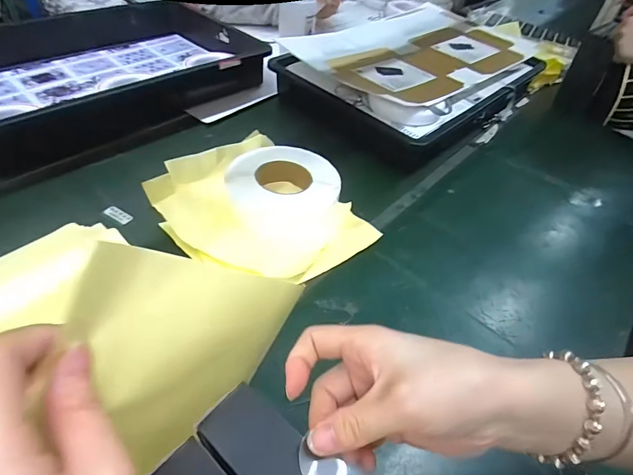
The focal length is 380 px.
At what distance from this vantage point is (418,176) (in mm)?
643

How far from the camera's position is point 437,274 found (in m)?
0.49

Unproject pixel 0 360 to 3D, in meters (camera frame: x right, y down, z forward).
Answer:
(-0.096, 0.038, 0.118)

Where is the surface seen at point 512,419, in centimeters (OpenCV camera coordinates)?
(9.7, 9.0, 18.5)

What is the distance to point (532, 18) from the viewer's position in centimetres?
143.9

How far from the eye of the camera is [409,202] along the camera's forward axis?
0.59 meters

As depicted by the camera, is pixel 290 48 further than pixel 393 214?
Yes

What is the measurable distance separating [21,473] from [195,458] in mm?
99

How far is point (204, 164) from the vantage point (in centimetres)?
58.6

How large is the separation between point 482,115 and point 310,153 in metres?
0.43

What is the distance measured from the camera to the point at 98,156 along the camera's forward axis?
0.63 metres

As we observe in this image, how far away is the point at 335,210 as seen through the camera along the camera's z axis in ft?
1.75

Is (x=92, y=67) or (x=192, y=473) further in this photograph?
(x=92, y=67)

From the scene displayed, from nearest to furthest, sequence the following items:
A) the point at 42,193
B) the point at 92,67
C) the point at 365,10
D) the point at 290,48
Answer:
the point at 42,193
the point at 290,48
the point at 92,67
the point at 365,10

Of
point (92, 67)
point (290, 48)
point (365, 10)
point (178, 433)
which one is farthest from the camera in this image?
point (365, 10)

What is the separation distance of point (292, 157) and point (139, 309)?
1.393 ft

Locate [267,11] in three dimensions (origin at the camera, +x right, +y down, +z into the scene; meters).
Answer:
(-0.126, -0.585, 0.994)

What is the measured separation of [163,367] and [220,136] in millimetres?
556

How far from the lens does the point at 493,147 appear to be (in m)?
0.72

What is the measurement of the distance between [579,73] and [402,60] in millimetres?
424

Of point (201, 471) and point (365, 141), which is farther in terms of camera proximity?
point (365, 141)

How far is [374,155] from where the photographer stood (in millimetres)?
655

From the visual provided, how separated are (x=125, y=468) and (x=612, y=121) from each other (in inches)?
41.26
